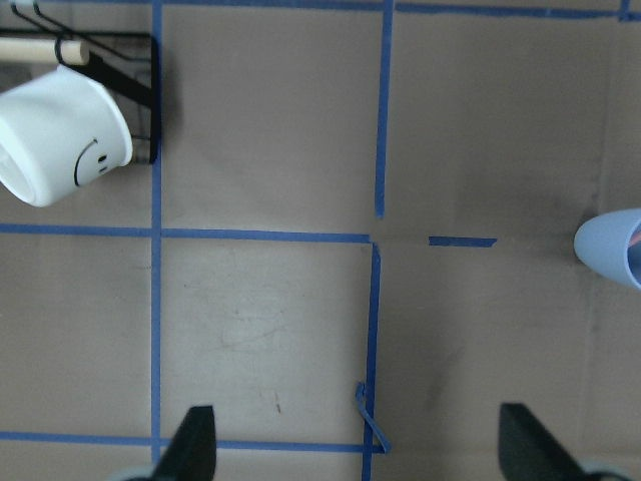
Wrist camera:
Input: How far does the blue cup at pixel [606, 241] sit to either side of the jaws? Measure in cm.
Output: 25.0 right
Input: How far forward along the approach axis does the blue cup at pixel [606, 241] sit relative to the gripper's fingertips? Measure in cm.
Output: 27.2
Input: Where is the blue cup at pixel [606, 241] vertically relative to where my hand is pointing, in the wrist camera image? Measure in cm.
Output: 3.0 up
